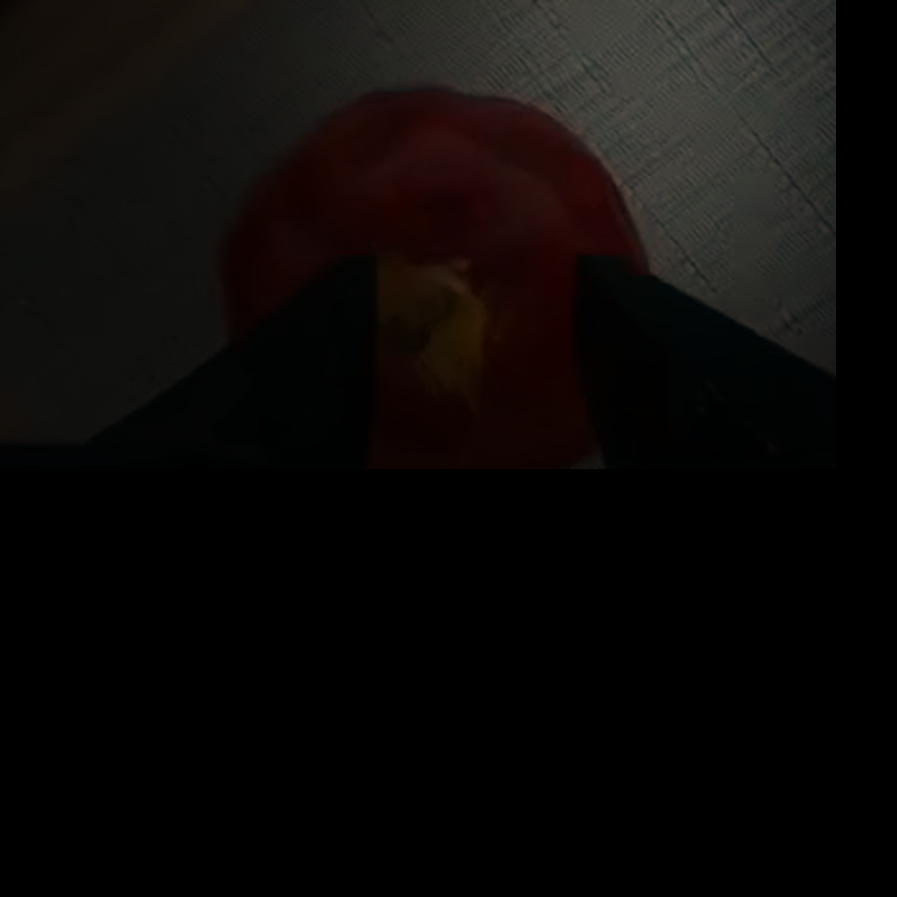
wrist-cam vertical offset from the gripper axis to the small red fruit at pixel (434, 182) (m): up: 0.01
